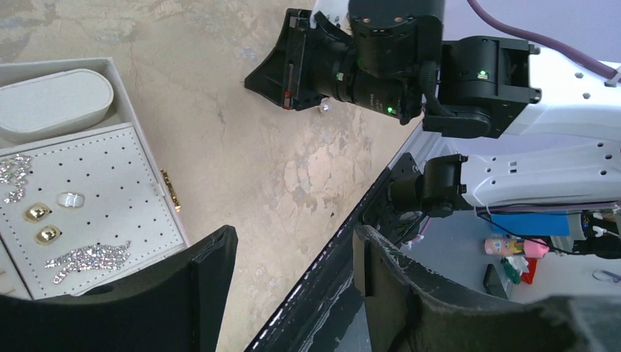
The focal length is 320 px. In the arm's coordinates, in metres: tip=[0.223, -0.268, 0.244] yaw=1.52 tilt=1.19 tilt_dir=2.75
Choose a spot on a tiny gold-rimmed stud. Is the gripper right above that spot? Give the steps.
Tiny gold-rimmed stud: at (37, 212)
Where the gripper would land: (162, 242)
Error right in the picture ≈ -0.099 m
Error up in the picture ≈ 0.016 m
Picture right, in the arm's axes = (cos(yaw), sin(yaw)) = (cos(1.52), sin(1.52)) = (0.051, 0.999)
Picture up, in the arm's axes = (-sin(yaw), cos(yaw)) = (-0.999, 0.051)
Move = error right × picture right + error up × picture up = -0.099 × (0.051, 0.999) + 0.016 × (-0.999, 0.051) = (-0.021, -0.098) m
Goal = tip + move = (0.223, -0.268) + (-0.021, -0.098) = (0.202, -0.366) m
Length of the move = √((-0.021)² + (-0.098)²) = 0.100 m
Lined up (within 0.02 m)? 0.100 ≥ 0.02, so no
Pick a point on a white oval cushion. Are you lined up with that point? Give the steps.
White oval cushion: at (55, 104)
Where the gripper would land: (162, 242)
Error right in the picture ≈ -0.102 m
Error up in the picture ≈ 0.088 m
Picture right, in the arm's axes = (cos(yaw), sin(yaw)) = (cos(1.52), sin(1.52)) = (0.051, 0.999)
Picture up, in the arm's axes = (-sin(yaw), cos(yaw)) = (-0.999, 0.051)
Move = error right × picture right + error up × picture up = -0.102 × (0.051, 0.999) + 0.088 × (-0.999, 0.051) = (-0.093, -0.097) m
Goal = tip + move = (0.223, -0.268) + (-0.093, -0.097) = (0.130, -0.365) m
Length of the move = √((-0.093)² + (-0.097)²) = 0.134 m
Lined up (within 0.02 m)? 0.134 ≥ 0.02, so no
